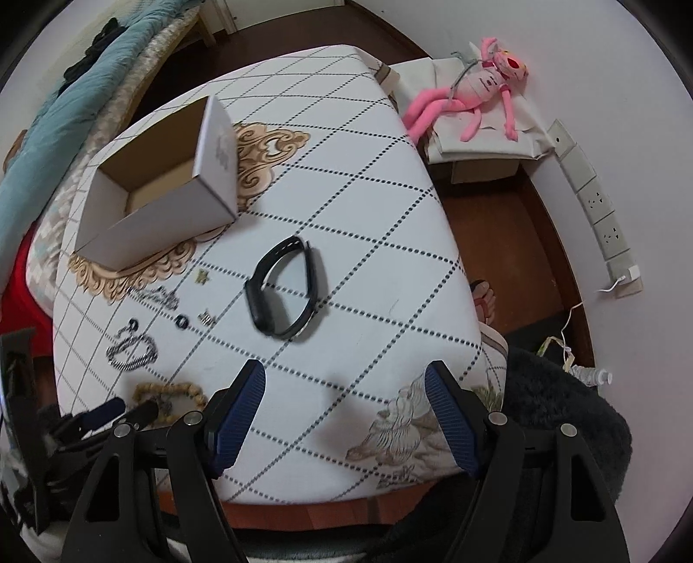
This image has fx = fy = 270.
Input: Depth estimate for the spot at (439, 78), please. Use a full sentence.
Output: Along the camera's viewing axis, the spot at (439, 78) is 21.4 in out.
Input: How much distance separates the camera from the spot at (513, 286)? Use a full sentence.
Output: The spot at (513, 286) is at a depth of 24.0 in.
Input: Relative to the camera, is the spot at (556, 218) farther off than the spot at (307, 431)? (Y/N)
Output: Y.
Input: Based on this photo, what's the distance between the spot at (369, 475) and the spot at (439, 78)? Use a full sentence.
Output: Measured point to point, the spot at (369, 475) and the spot at (439, 78) are 34.8 in apart.
Input: As seen in the photo, which lies farther from the camera: the spot at (369, 475) or the spot at (195, 373)? Use a full sentence.
Output: Checking the spot at (369, 475) against the spot at (195, 373), the farther from the camera turns out to be the spot at (195, 373).
Input: What's the straight distance from the spot at (195, 373) over to the spot at (307, 431)? Use a full sentence.
Output: distance from the spot at (195, 373) to the spot at (307, 431) is roughly 4.1 in
